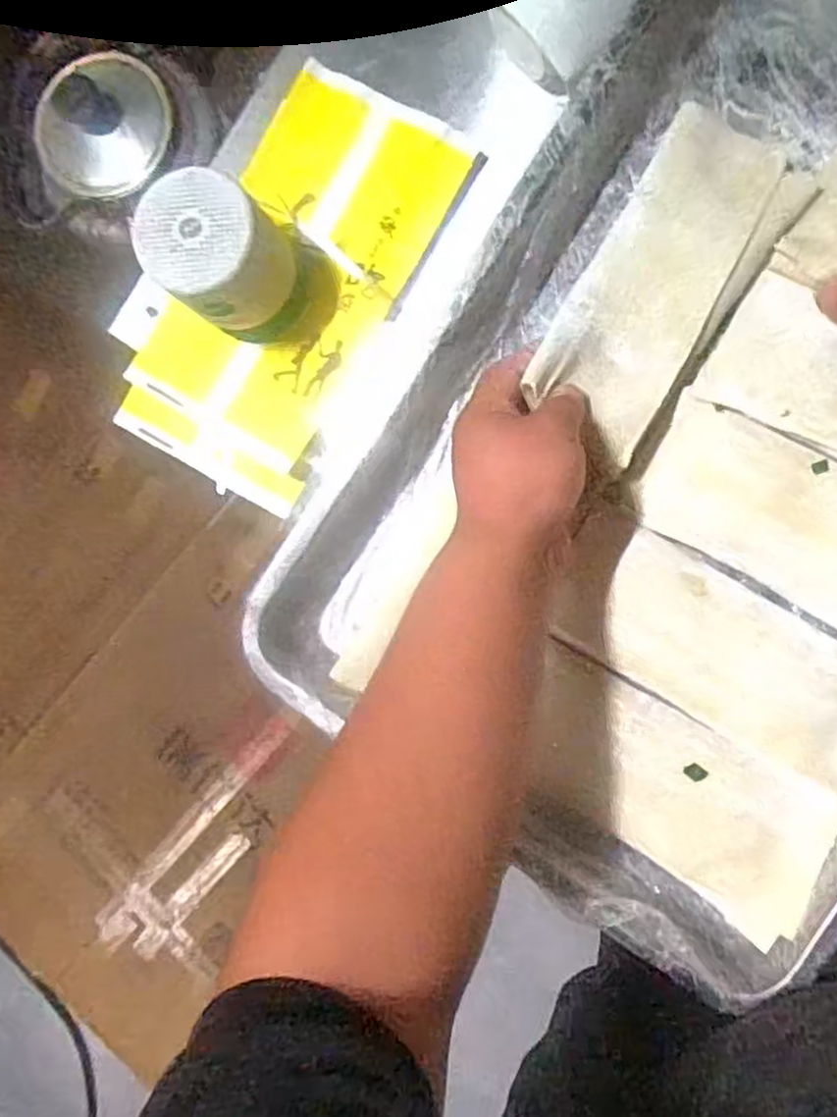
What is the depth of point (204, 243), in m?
0.420
